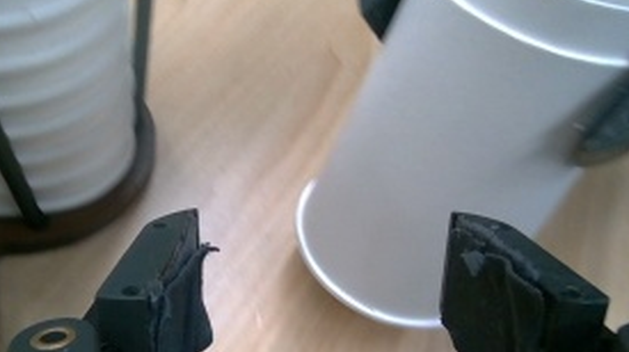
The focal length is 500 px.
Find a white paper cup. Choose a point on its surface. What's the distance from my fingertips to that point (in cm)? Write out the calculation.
Where the fingertips would meet: at (318, 251), depth ~ 11.2 cm
White paper cup: at (511, 44), depth ~ 11.0 cm
Forward = object depth - fingertip depth = 11.0 - 11.2 = -0.2 cm
Right of the fingertips ~ 4.3 cm
Down from the fingertips ~ -4.6 cm
Total distance = sqrt(forward**2 + right**2 + down**2) = sqrt((-0.2)**2 + 4.3**2 + (-4.6)**2) = 6.3 cm
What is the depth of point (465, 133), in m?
0.127
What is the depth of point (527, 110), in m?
0.118
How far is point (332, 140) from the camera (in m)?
0.262
